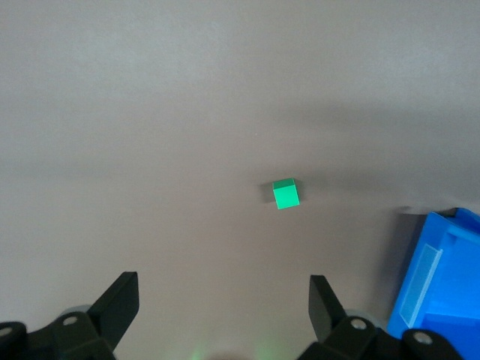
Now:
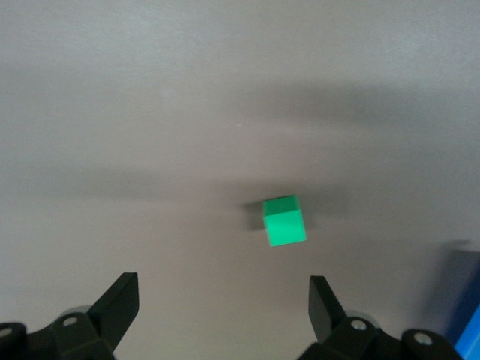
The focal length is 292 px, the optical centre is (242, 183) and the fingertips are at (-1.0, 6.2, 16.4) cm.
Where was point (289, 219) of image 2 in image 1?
[289, 191]
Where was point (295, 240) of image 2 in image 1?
[291, 205]
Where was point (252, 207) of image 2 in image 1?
[264, 186]
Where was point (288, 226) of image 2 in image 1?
[287, 196]
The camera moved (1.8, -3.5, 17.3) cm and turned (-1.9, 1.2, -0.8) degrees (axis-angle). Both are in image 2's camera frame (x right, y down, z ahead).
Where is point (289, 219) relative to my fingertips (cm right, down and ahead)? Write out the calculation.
In image 1: (289, 191)
Lens distortion: small
With the camera's turn undone = (289, 191) rotated by (1.9, -1.2, 0.8) degrees = (283, 182)
Disparity in y = 182 - 219 = -37 px
Pixels from centre = 182 - 183 = -1 px
Depth = (focal length · move down - pixels from centre · move ahead) / disparity = (292 · (-3.5) - (-1) · 17.3) / (-37) = (-1022 - (-17.3)) / (-37) = -1004.7 / (-37) = 27.2 cm
Right of the camera = (x - centre x) · depth / focal length = (289 - 242) · 27.2 / 292 = 4.4 cm
Down from the camera = (y - centre y) · depth / focal length = (219 - 183) · 27.2 / 292 = 3.4 cm
Offset = (right, down, depth) - fingertips = (4.4, 3.4, 27.2) - (-1.0, 6.2, 16.4) = (5.4, -2.8, 10.8) cm
Between the fingers? no
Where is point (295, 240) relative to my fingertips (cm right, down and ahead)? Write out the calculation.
In image 1: (291, 205)
Lens distortion: small
With the camera's turn undone = (291, 205) rotated by (1.9, -1.2, 0.8) degrees = (284, 196)
Disparity in y = 196 - 240 = -44 px
Pixels from centre = 196 - 183 = 13 px
Depth = (focal length · move down - pixels from centre · move ahead) / disparity = (292 · (-3.5) - 13 · 17.3) / (-44) = (-1022 - 224.9) / (-44) = -1246.9 / (-44) = 28.3 cm
Right of the camera = (x - centre x) · depth / focal length = (295 - 242) · 28.3 / 292 = 5.1 cm
Down from the camera = (y - centre y) · depth / focal length = (240 - 183) · 28.3 / 292 = 5.5 cm
Offset = (right, down, depth) - fingertips = (5.1, 5.5, 28.3) - (-1.0, 6.2, 16.4) = (6.1, -0.7, 11.9) cm
Between the fingers? no
